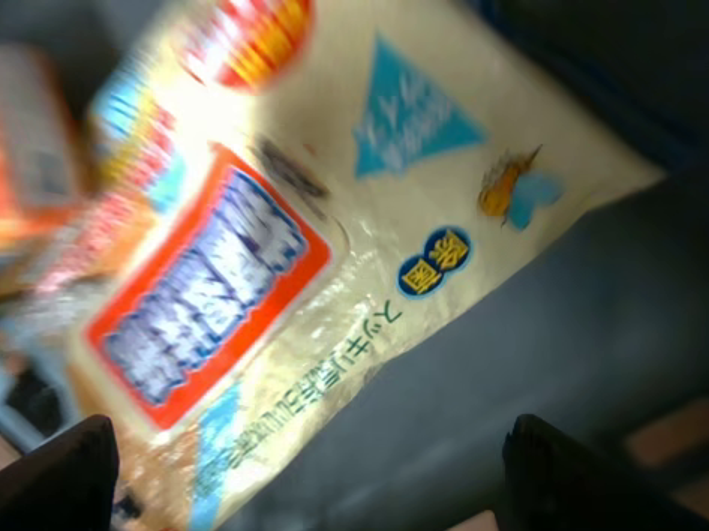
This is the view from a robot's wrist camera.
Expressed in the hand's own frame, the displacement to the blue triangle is 2.6 centimetres to the right, 5.3 centimetres up and 4.5 centimetres forward.
